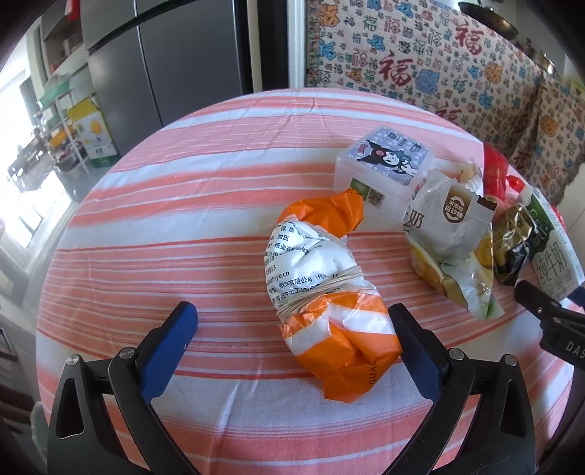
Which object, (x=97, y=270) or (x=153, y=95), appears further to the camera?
(x=153, y=95)

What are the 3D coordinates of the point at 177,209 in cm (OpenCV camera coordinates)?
(-8.9, -2.6, 16.1)

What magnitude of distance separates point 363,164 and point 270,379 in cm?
13.8

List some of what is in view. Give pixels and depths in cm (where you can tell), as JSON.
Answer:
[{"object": "gold-and-black wrapper", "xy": [512, 245]}, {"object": "white-and-yellow snack wrapper", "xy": [450, 249], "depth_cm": 10.3}, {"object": "crumpled orange-and-white bag", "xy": [322, 292], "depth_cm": 8.4}, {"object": "pink-and-white striped cloth", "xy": [227, 154], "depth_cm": 20.4}, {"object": "small clear plastic box", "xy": [384, 161]}]

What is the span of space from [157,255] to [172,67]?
89.6 cm

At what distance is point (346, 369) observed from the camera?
0.246 ft

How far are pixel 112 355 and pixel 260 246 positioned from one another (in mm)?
121

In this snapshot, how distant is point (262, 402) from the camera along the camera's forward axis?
0.284 ft

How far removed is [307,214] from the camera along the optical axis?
117 millimetres

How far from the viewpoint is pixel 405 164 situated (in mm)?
140

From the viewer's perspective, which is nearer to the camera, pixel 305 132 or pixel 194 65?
pixel 305 132

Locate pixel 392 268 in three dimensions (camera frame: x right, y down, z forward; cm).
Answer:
(6.3, 1.6, 12.9)

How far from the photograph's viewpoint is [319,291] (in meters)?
0.09

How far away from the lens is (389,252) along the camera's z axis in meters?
0.14

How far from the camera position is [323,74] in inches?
24.39

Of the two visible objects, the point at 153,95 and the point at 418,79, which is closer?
the point at 418,79

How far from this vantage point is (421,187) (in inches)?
4.42

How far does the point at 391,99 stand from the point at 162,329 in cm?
46.0
